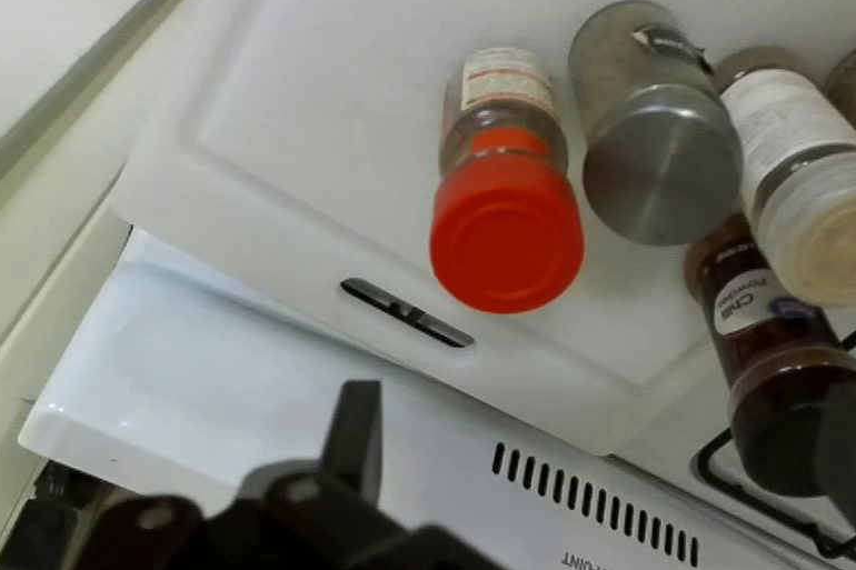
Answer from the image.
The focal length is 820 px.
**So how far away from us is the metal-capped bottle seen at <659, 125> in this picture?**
22.2 centimeters

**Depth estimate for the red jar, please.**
25.1 centimeters

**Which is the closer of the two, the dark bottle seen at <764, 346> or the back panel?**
the dark bottle

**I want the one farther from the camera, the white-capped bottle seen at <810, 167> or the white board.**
the white board

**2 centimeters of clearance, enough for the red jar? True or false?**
false

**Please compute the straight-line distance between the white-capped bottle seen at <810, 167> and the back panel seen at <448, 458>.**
25.8 centimeters

